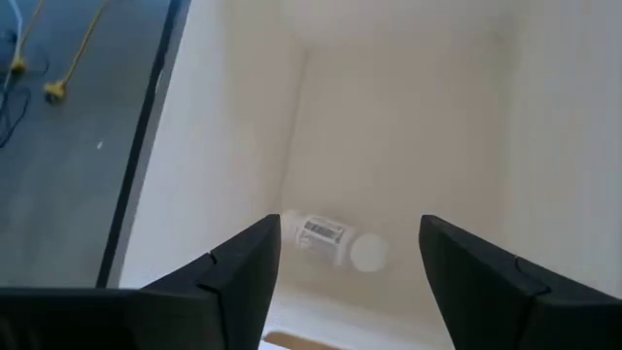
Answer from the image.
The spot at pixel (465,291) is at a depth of 7.8 cm.
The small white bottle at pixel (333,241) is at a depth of 40.4 cm.
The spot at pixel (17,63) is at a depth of 219.5 cm.
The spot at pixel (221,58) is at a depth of 30.1 cm.
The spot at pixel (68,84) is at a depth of 207.5 cm.
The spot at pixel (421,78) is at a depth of 40.7 cm.
